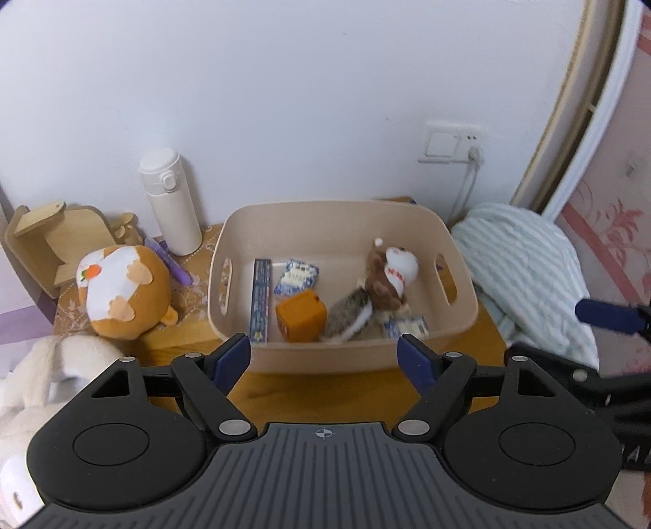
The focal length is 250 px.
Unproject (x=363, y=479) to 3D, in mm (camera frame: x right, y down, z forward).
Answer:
(9, 45, 40)

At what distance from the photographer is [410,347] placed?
0.368ft

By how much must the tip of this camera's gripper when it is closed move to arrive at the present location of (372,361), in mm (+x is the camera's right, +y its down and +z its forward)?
(57, 65, 137)

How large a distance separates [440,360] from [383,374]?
0.230m

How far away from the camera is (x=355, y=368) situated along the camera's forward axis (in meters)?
0.285

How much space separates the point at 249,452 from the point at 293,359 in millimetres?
206

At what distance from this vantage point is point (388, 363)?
0.284 meters

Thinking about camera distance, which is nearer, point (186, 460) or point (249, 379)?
point (186, 460)

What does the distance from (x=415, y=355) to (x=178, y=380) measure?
0.327 ft

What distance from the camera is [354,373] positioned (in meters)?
0.300

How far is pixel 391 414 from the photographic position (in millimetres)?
271

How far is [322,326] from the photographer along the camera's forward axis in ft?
1.011

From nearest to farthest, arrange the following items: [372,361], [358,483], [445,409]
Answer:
[358,483] < [445,409] < [372,361]

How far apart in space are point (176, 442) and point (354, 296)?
0.307 meters

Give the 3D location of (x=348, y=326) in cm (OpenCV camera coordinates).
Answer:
(3.4, 7.0, 31.8)

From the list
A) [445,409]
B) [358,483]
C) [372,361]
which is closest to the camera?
[358,483]

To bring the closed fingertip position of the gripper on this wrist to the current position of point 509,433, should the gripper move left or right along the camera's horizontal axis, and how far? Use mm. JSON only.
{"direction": "right", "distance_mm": 51}

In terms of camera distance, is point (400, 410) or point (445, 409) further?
point (400, 410)

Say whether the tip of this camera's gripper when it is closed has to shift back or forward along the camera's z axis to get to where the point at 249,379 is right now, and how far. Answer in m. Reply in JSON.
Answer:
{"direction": "forward", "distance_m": 0.159}

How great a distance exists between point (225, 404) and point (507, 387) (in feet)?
0.302

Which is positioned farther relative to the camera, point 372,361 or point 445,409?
point 372,361

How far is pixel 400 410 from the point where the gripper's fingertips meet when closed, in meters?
0.222

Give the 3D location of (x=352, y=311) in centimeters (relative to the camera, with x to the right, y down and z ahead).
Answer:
(4.0, 5.1, 33.0)

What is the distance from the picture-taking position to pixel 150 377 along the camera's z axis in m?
0.075

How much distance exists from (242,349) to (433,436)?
0.095 metres

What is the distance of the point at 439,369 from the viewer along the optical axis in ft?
0.295

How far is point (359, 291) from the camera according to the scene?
343 mm
